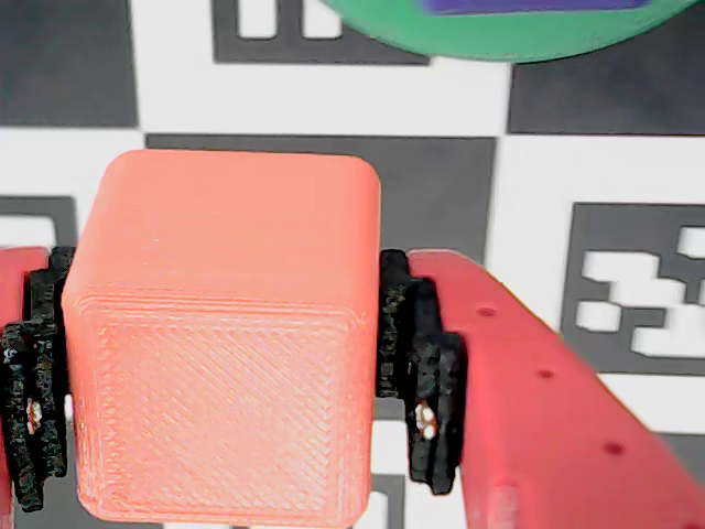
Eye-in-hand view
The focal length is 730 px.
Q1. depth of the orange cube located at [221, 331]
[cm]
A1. 10.3

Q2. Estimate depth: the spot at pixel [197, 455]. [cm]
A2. 10.9

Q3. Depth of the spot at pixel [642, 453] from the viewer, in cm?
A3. 8.1

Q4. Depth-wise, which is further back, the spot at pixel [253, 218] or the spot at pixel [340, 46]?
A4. spot at pixel [340, 46]

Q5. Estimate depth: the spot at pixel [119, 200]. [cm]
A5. 11.5

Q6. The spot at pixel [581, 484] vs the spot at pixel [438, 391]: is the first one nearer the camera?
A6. Yes.

